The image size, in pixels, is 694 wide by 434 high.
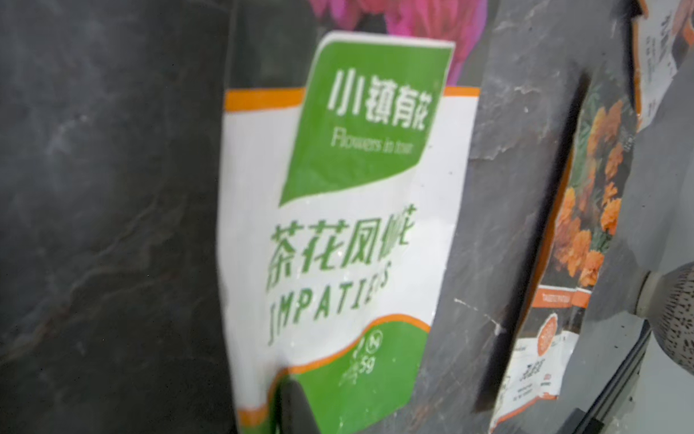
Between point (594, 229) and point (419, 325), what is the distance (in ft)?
0.589

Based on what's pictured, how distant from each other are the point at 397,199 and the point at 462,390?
129mm

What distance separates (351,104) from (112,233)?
0.052 m

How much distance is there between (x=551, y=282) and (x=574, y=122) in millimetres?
82

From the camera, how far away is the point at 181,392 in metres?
0.082

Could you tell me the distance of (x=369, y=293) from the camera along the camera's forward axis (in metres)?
0.110

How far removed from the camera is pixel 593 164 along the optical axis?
23.3cm

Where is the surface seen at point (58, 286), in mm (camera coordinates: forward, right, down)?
(57, -48, 11)

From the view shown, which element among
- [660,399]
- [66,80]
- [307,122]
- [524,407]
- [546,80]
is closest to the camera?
[66,80]

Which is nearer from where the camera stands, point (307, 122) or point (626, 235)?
point (307, 122)

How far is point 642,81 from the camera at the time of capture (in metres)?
0.255

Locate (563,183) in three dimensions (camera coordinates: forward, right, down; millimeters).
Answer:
(209, 100, -17)

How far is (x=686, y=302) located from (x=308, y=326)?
1.541ft

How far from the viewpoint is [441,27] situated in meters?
0.094

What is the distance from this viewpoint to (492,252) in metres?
0.181

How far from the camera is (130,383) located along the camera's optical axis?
0.072 m

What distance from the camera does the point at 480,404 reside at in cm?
22.4

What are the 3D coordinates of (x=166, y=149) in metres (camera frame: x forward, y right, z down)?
(0.064, -0.033, -0.011)

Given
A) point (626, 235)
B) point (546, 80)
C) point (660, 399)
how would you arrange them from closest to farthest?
point (546, 80)
point (626, 235)
point (660, 399)

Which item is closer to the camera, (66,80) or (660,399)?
(66,80)

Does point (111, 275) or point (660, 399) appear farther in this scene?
point (660, 399)

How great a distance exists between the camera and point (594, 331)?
0.372 meters

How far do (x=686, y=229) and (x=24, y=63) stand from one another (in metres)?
0.648
